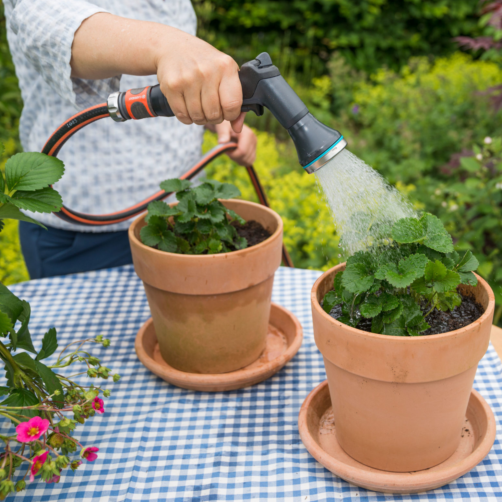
[request] Quick one: depth of the navy blue trousers? In millimetres, please. No need to be exact.
[reply] 1288 mm.
[request] Hey, which is nearer the camera, the spot at <105, 154> or the terracotta saucer near <384, 479>?
[reply] The terracotta saucer near <384, 479>.
[request] Measure the straight-line distance from the terracotta flower pot near <400, 384> to the navy blue trousers near <70, 250>. In millimetres, please. No need to be exact.
[reply] 734 mm.
[request] distance from the terracotta saucer near <384, 479> to the spot at <22, 375>? In millimetres, please. No need to be exact.
[reply] 394 mm.
[request] What is the distance between the camera and the terracotta flower pot near <400, 384>? In millimetres, please. No need to be exact.
[reply] 768 mm.
[request] Seen from the camera, which is farther off, the spot at <22, 375> or the spot at <114, 320>?
[reply] The spot at <114, 320>.
[request] Compute the norm of the vector from the spot at <105, 154> to the spot at <114, 320>. In millimetres, please. No need to be exact.
[reply] 276 mm.
[request] What's the range from the camera to the spot at <308, 127>? In millimetres, please. No need to be exact.
[reply] 784 mm.
